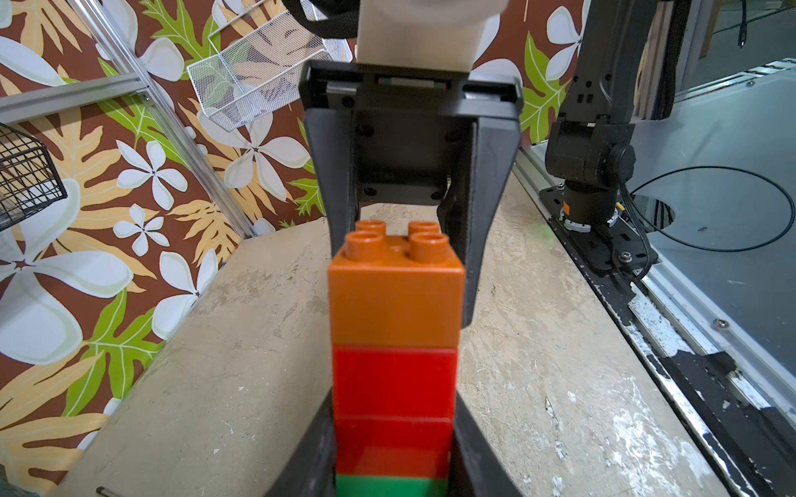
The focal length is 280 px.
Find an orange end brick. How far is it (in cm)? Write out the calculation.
Pixel: (396, 280)
Opposite edges: (329, 287), (463, 289)
Apparent size = √((463 - 329)² + (289 - 287)²) = 134 px
Physical size ≈ 3.1 cm
Distance = focal length · physical size / apparent size = 280 · 3.1 / 134 = 6.5 cm
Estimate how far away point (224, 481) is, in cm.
30.3
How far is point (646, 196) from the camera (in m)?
0.428
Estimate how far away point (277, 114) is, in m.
0.647
